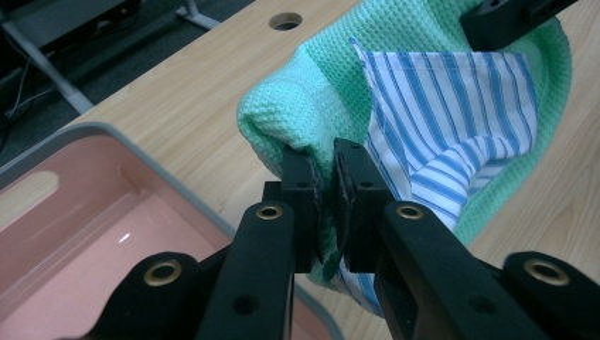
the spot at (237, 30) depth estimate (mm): 456
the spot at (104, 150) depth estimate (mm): 257
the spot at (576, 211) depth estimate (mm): 249
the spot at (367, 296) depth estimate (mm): 98
